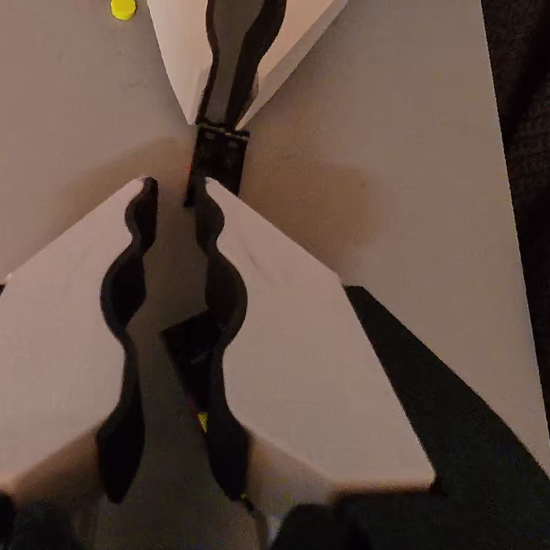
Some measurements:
**Question:** Say the depth of the spot at pixel <434, 13>. Tell me briefly.
**Answer:** Estimated at 20.3 cm.

**Question:** Which is closer to where the photo was taken from, the spot at pixel <430, 264> or the spot at pixel <104, 542>? Tell me briefly.
**Answer:** The spot at pixel <104, 542>, I think.

**Question:** the depth at the spot at pixel <345, 160>? Tell me briefly.
**Answer:** Approximately 18.0 cm.

**Question:** Can you tell how far the spot at pixel <73, 4> is from the camera? Tell me briefly.
**Answer:** I'd estimate 15.5 cm.

**Question:** Quick one: depth of the spot at pixel <367, 462>? Tell me briefly.
**Answer:** The camera is 7.2 cm from the spot at pixel <367, 462>.

**Question:** How far apart, point to point, are the spot at pixel <43, 106> and the spot at pixel <104, 542>? Tell me briefly.
**Answer:** ~12.5 cm

**Question:** Camera-to-spot at pixel <43, 106> range? Tell me briefly.
**Answer:** I'd say 14.7 cm.

**Question:** Between the spot at pixel <367, 462> and the spot at pixel <434, 13>, what's the distance? Tell me briefly.
**Answer:** Approximately 18.5 cm.

